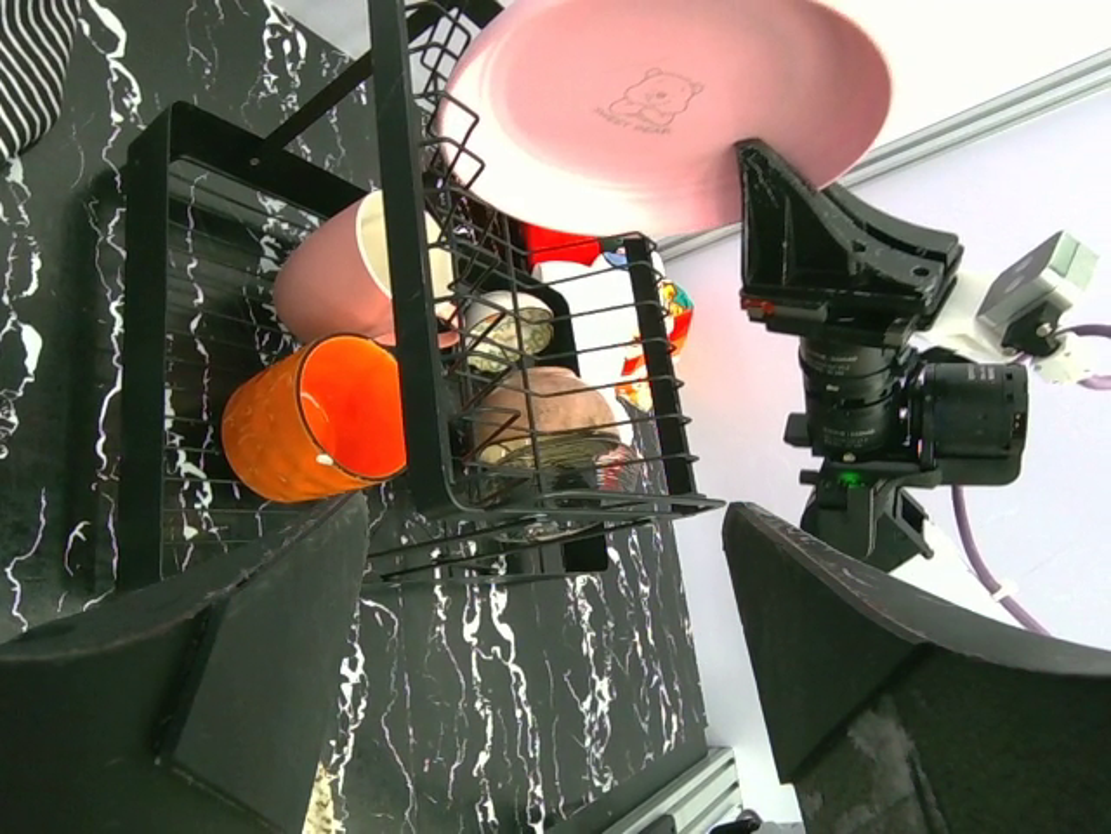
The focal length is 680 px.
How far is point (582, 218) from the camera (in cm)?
38.6
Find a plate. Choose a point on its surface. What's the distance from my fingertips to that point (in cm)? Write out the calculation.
Where the fingertips would meet: at (549, 511), depth ≈ 14.9 cm
Plate: at (615, 105), depth ≈ 32.3 cm
Ahead = object depth − fingertip depth = 32.3 − 14.9 = 17.4 cm
Right of the fingertips ≈ 2.9 cm
Down from the fingertips ≈ -17.2 cm
Distance = √(ahead² + right² + down²) = √(17.4² + 2.9² + (-17.2)²) = 24.6 cm
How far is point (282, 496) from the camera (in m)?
0.403
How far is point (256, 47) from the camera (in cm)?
52.9
